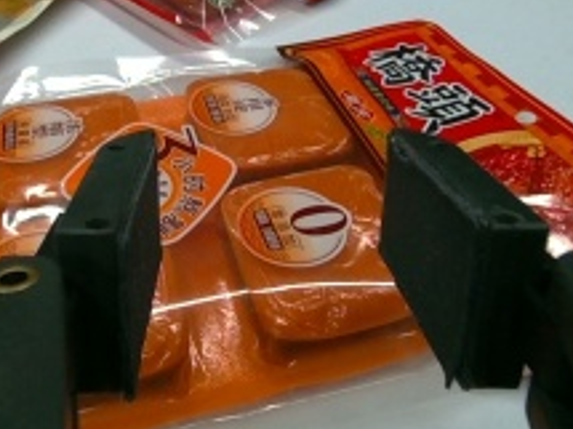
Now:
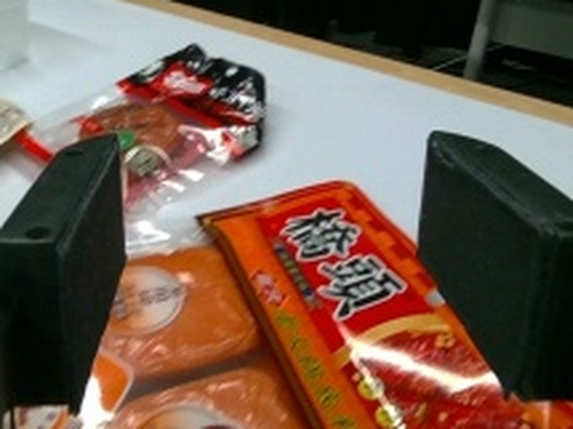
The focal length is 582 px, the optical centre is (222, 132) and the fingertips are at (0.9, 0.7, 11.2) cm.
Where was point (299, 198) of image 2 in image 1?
[380, 34]
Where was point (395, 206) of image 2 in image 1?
[478, 45]
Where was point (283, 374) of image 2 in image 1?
[379, 171]
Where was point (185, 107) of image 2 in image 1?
out of view
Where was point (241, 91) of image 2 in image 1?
out of view
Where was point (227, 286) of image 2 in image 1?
[319, 101]
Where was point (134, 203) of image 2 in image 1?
[214, 36]
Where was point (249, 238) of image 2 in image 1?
[333, 65]
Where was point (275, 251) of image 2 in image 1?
[360, 78]
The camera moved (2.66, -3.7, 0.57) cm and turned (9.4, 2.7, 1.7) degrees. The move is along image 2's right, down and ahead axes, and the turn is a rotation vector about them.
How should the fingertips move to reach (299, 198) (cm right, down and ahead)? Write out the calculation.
In image 1: (380, 34)
Lens distortion: small
With the camera's turn undone = (380, 34) rotated by (-9.4, -2.7, -1.7) degrees = (347, 127)
Shift in y = 127 - 198 = -71 px
Pixels from centre = 127 - 132 = -5 px
Depth = (focal length * move down - pixels from centre * move ahead) / shift = (582 * (-3.7) - (-5) * 0.57) / (-71) = (-2153.4 - (-2.85)) / (-71) = -2150.55 / (-71) = 30.3 cm
Right of the camera = (x - centre x) * depth / focal length = (299 - 222) * 30.3 / 582 = 4.0 cm
Down from the camera = (y - centre y) * depth / focal length = (198 - 132) * 30.3 / 582 = 3.4 cm
Offset = (right, down, depth) - fingertips = (4.0, 3.4, 30.3) - (0.9, 0.7, 11.2) = (3.1, 2.7, 19.1) cm
Is that point where the fingertips would close? no
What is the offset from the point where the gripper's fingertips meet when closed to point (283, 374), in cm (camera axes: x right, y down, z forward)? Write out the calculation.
In image 1: (379, 171)
Lens distortion: small
With the camera's turn undone = (379, 171) rotated by (-9.4, -2.7, -1.7) degrees = (356, 263)
Shift in y = 263 - 374 = -111 px
Pixels from centre = 263 - 132 = 131 px
Depth = (focal length * move down - pixels from centre * move ahead) / shift = (582 * (-3.7) - 131 * 0.57) / (-111) = (-2153.4 - 74.67) / (-111) = -2228.07 / (-111) = 20.1 cm
Right of the camera = (x - centre x) * depth / focal length = (283 - 222) * 20.1 / 582 = 2.1 cm
Down from the camera = (y - centre y) * depth / focal length = (374 - 132) * 20.1 / 582 = 8.4 cm
Offset = (right, down, depth) - fingertips = (2.1, 8.4, 20.1) - (0.9, 0.7, 11.2) = (1.2, 7.7, 8.9) cm
Is that point where the fingertips would close? no
